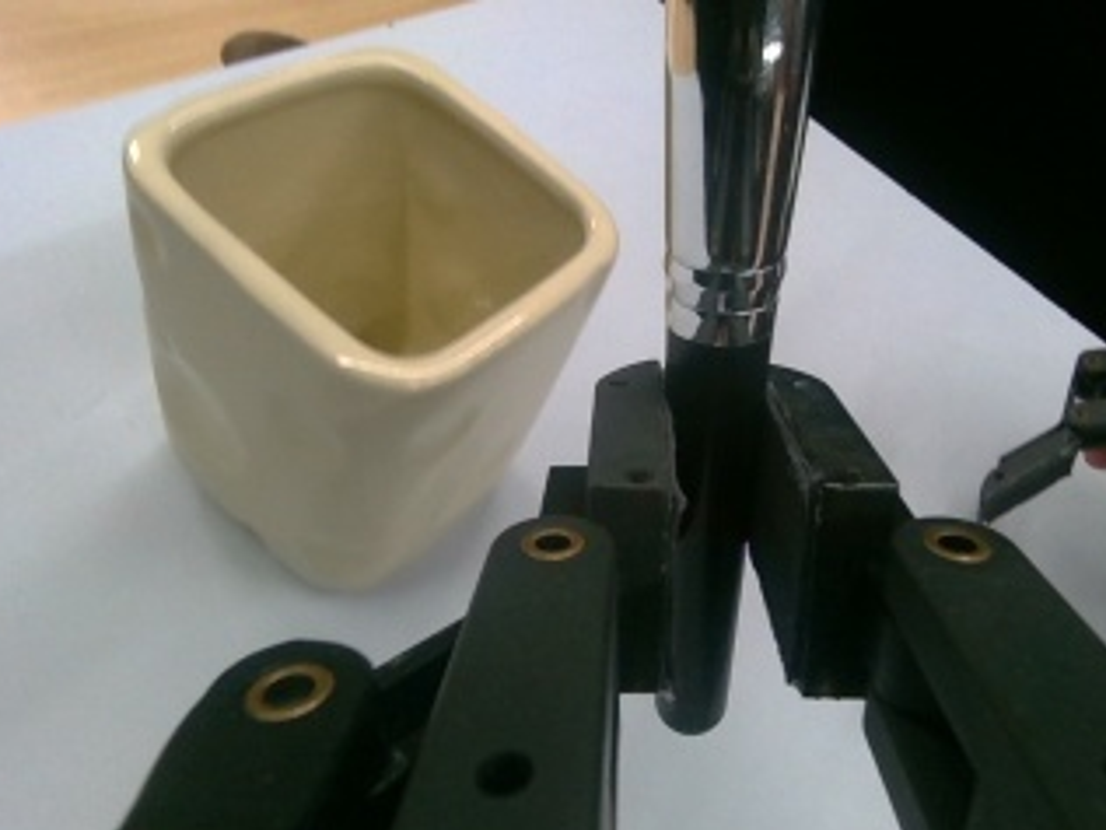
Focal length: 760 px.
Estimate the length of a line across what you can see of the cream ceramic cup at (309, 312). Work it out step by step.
Real size: about 12.1 cm
Endpoints: (184, 462), (483, 106)
Apparent size = sqrt((483 - 184)^2 + (462 - 106)^2) = 465 px
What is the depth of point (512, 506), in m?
0.250
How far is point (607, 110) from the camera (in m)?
0.402
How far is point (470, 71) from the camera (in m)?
0.378
